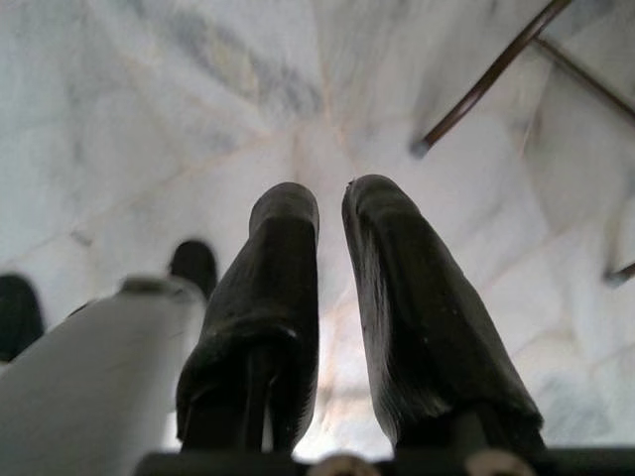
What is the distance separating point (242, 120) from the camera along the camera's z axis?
614mm

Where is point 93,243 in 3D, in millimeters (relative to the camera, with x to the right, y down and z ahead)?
(-328, 17, 581)

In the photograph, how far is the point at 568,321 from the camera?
767 mm

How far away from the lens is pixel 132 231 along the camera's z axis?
59.0 cm

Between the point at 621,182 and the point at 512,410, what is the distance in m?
0.960

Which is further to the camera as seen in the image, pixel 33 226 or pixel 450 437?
pixel 33 226

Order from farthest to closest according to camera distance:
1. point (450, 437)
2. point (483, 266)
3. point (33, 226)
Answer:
point (483, 266), point (33, 226), point (450, 437)

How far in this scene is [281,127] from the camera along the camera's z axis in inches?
24.61

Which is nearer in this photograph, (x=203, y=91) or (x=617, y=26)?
(x=203, y=91)

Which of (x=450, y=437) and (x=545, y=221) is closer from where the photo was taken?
(x=450, y=437)

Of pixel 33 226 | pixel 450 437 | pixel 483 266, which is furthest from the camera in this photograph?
pixel 483 266

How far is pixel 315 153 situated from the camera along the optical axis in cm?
63.6

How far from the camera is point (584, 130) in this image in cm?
80.5

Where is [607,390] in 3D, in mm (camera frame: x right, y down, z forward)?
(581, 317, 787)

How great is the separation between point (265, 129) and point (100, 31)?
27.3 centimetres

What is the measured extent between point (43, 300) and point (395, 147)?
0.586m

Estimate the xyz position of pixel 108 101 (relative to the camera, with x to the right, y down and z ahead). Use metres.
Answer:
(-0.306, -0.191, 0.579)

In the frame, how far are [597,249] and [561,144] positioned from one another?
0.732ft

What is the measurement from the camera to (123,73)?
582 millimetres

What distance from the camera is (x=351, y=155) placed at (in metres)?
0.647

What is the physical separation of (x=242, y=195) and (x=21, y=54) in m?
0.364

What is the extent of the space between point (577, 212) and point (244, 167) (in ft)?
2.153

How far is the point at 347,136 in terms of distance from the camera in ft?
2.117
